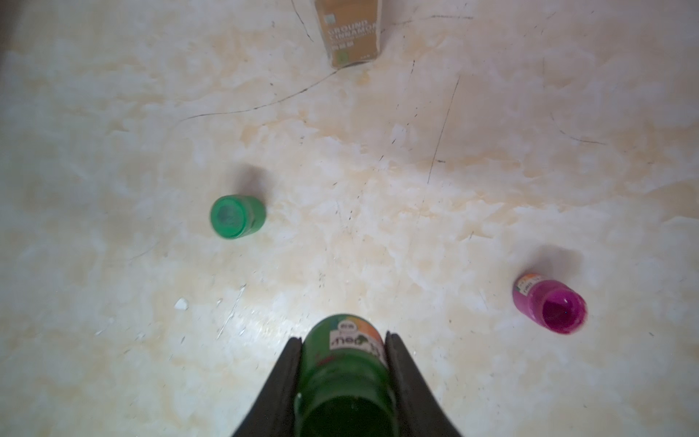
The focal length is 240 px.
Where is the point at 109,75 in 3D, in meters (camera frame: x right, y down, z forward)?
(-0.230, -0.125, 0.242)

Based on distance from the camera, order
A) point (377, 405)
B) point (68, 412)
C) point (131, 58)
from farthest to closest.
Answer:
point (68, 412) > point (131, 58) > point (377, 405)

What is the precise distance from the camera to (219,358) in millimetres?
237

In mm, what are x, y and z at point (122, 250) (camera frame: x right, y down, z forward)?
(-220, 38, 247)

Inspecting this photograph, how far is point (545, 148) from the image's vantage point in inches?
7.76

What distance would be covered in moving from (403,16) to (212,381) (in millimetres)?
357

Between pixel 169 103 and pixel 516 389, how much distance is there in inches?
15.41

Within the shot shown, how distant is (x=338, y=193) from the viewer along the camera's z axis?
0.218 metres

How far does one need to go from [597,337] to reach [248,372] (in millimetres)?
301

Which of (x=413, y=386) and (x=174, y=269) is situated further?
(x=174, y=269)

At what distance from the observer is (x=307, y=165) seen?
22.1 cm

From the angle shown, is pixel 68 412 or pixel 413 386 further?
pixel 68 412

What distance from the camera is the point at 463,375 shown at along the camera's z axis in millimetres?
210

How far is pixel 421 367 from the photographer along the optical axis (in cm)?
21.4

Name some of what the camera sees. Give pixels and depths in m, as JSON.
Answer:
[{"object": "open green jar", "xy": [346, 381], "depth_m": 0.066}]

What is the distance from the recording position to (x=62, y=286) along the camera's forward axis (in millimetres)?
257

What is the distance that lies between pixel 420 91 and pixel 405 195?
0.083 meters

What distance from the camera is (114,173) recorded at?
245 millimetres
